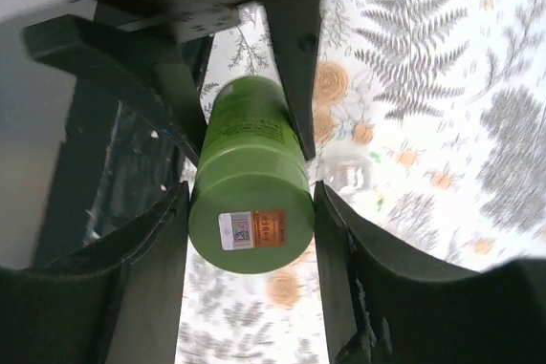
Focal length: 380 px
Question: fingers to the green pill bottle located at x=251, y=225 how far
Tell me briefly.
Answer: That's about 0.014m.

